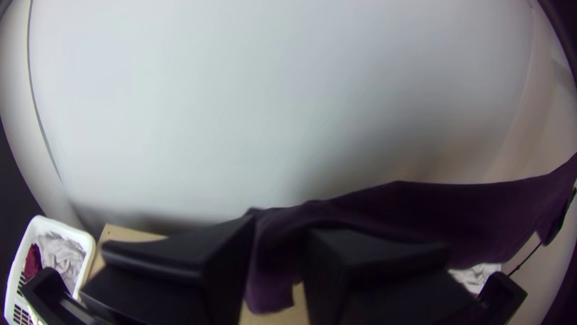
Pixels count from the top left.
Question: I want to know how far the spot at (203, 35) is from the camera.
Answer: Roughly 12.3 inches from the viewpoint.

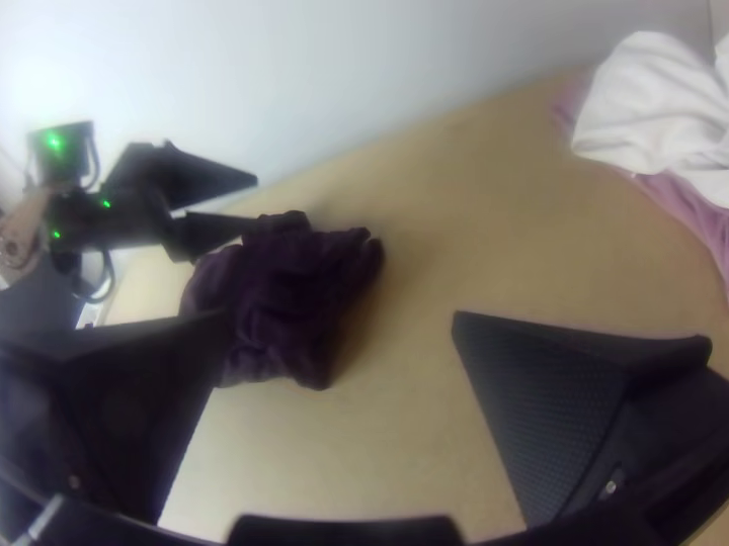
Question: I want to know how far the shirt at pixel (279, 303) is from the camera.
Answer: Roughly 13.5 inches from the viewpoint.

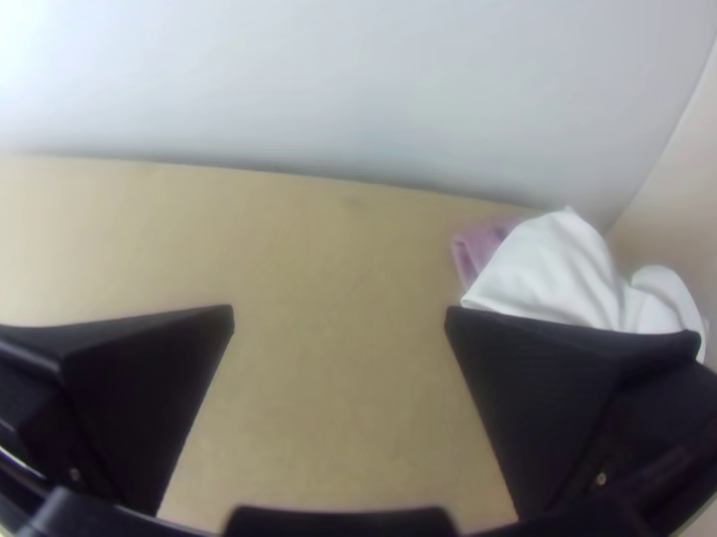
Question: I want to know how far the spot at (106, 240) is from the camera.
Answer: Roughly 13.1 inches from the viewpoint.

